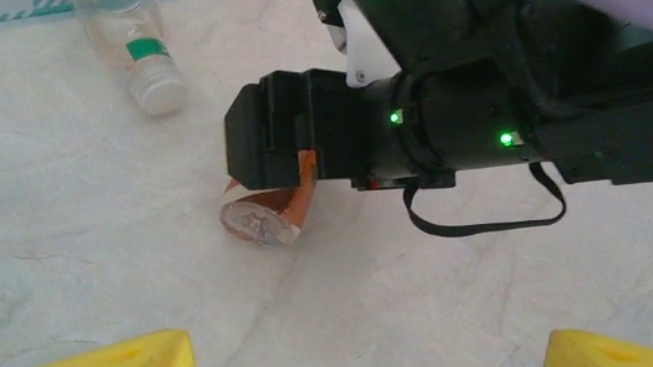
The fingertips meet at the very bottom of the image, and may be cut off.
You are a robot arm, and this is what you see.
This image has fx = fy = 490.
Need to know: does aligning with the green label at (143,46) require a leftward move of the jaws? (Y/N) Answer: Y
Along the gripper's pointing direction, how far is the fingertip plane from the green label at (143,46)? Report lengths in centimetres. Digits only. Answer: 31.7
